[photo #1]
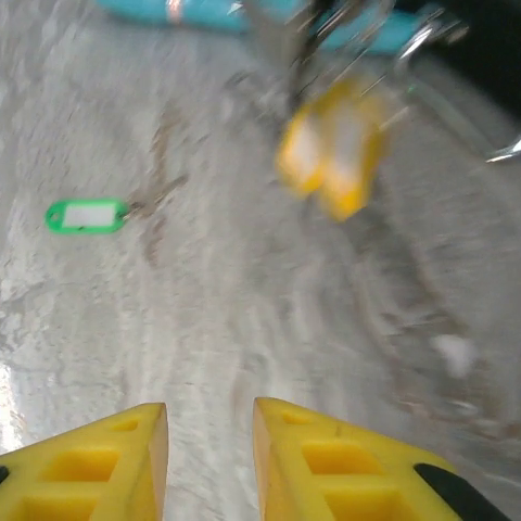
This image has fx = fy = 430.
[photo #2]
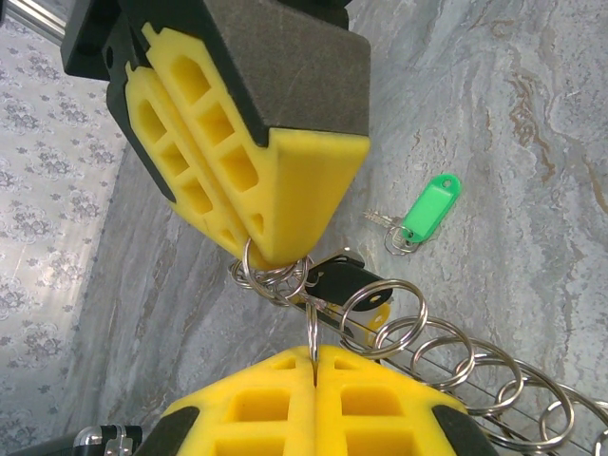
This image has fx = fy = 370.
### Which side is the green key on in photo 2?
Right.

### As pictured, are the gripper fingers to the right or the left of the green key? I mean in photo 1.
Right.

